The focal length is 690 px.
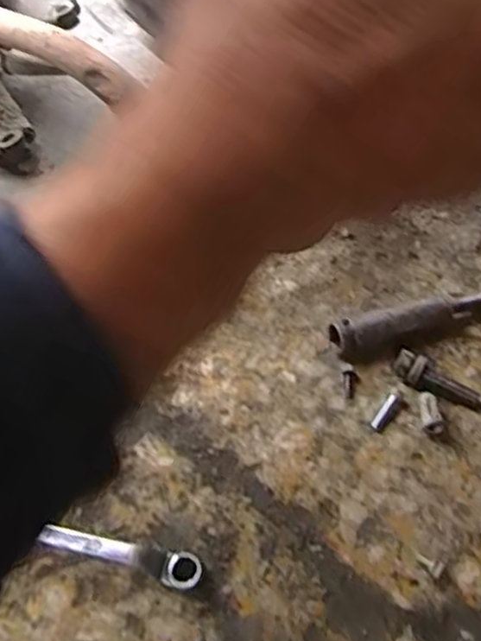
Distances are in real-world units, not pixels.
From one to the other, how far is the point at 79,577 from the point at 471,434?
9.27 inches

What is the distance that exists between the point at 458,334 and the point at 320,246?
0.117 meters

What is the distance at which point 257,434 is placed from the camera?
0.411 meters

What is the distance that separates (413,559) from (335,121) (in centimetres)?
30.3

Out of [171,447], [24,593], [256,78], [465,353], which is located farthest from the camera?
[465,353]

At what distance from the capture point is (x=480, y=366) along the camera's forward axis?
449 mm

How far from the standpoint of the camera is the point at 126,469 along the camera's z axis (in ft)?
1.289

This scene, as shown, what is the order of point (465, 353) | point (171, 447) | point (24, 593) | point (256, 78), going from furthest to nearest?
1. point (465, 353)
2. point (171, 447)
3. point (24, 593)
4. point (256, 78)

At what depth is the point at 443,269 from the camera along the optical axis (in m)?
0.502

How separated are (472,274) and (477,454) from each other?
0.148 meters

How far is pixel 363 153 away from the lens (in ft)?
0.417

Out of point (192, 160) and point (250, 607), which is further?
point (250, 607)

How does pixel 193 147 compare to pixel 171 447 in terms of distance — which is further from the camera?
pixel 171 447

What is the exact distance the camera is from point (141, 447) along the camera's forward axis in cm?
40.2

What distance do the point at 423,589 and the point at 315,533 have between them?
60 millimetres

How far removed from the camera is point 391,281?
49.1 centimetres

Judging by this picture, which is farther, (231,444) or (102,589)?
(231,444)

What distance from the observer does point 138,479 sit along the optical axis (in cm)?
39.1

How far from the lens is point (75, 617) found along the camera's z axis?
0.344 metres

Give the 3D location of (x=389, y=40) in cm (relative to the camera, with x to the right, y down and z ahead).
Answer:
(2.6, -5.0, 11.8)

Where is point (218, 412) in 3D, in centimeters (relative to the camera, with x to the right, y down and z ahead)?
(-1.3, 5.5, 41.9)

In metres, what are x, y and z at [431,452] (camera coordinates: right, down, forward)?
(0.111, 0.076, 0.410)

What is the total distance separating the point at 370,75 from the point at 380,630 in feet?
0.992
